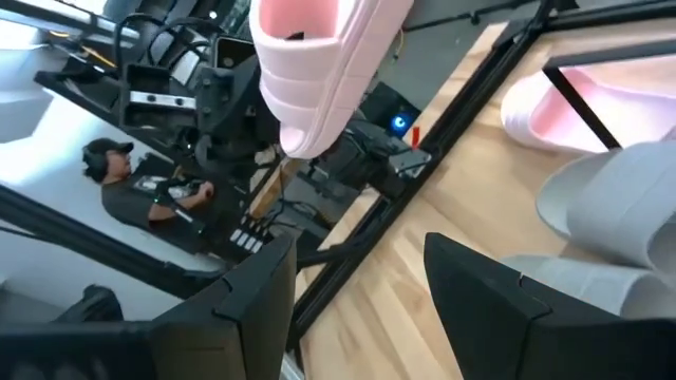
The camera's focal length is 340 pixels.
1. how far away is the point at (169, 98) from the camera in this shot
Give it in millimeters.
262 mm
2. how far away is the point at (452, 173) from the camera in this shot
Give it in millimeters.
584 mm
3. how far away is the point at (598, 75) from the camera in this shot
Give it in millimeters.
447 mm
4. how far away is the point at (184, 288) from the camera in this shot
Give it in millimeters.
596 mm
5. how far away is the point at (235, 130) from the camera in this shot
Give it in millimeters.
259 mm
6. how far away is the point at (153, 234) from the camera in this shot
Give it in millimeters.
1754 mm
